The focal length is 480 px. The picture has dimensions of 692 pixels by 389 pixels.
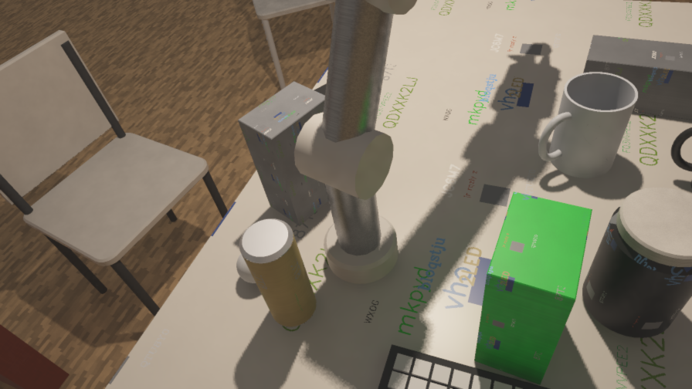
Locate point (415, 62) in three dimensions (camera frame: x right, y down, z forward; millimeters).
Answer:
(126, -239, 865)

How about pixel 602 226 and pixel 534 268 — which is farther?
pixel 602 226

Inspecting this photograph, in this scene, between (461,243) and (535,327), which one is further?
(461,243)

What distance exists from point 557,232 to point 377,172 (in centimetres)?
16.7

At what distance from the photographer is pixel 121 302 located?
5.752 feet

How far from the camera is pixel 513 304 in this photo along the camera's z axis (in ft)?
1.256

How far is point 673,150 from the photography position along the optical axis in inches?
22.75

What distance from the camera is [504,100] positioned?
2.486ft

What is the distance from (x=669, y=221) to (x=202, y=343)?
1.571 ft

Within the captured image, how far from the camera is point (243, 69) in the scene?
274.7 centimetres

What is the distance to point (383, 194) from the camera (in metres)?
0.657

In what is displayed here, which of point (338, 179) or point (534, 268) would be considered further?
point (338, 179)

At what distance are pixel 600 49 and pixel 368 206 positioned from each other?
1.481ft

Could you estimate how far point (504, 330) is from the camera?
41.7 centimetres

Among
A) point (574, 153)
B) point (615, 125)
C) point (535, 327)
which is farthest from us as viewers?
point (574, 153)

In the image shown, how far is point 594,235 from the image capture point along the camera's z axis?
567mm

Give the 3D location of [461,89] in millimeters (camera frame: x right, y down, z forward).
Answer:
(191, -173, 791)

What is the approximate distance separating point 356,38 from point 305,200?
0.270m

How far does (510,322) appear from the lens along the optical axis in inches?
15.90

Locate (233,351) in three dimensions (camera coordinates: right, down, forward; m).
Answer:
(-0.124, 0.173, 0.528)

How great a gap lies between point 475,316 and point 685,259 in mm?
205

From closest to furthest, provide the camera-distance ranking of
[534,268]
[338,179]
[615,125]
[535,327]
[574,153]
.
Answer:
1. [534,268]
2. [535,327]
3. [338,179]
4. [615,125]
5. [574,153]

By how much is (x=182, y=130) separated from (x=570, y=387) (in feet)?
7.482
